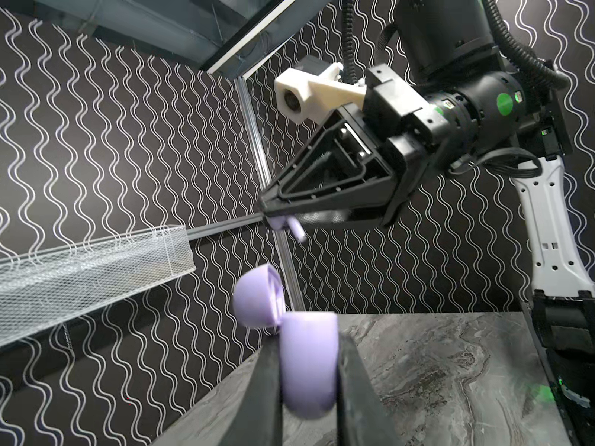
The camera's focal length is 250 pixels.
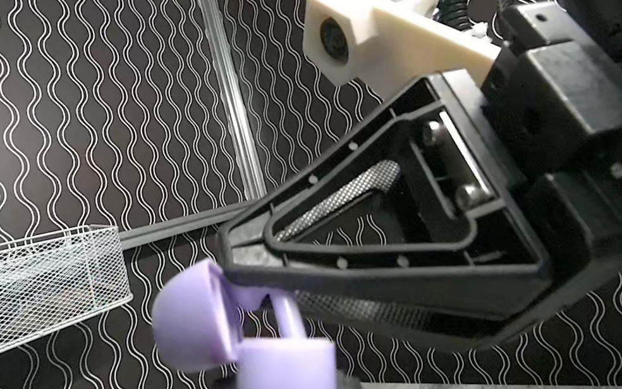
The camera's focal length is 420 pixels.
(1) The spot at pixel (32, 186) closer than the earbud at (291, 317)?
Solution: Nope.
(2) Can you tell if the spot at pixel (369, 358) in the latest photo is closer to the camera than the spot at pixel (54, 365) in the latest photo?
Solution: Nope.
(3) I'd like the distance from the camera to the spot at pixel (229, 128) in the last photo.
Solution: Depth: 1067 mm.
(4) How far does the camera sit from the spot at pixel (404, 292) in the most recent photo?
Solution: 111 mm from the camera.
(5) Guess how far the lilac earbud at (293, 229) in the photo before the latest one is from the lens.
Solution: Roughly 152 mm from the viewpoint.
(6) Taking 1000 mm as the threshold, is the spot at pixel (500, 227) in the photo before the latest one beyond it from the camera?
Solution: Nope.
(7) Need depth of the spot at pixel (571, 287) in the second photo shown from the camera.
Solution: It's about 105 mm away.
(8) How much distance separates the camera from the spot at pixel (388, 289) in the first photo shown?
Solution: Close to 826 mm.
